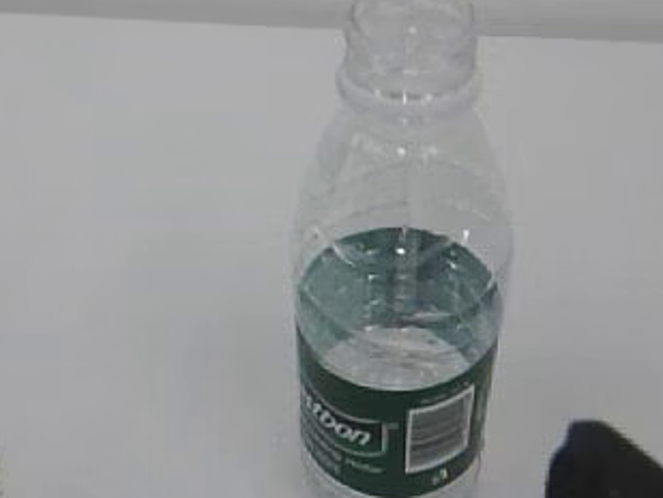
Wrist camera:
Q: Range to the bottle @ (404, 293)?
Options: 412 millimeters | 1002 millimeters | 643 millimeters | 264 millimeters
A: 264 millimeters
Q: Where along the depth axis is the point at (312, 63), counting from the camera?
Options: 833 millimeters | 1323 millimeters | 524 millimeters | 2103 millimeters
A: 524 millimeters
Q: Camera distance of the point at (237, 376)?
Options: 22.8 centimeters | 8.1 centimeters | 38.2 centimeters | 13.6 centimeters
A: 38.2 centimeters
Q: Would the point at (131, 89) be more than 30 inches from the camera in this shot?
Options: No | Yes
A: No
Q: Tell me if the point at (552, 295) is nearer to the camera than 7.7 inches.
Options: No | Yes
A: No
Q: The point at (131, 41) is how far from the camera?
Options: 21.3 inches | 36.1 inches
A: 21.3 inches
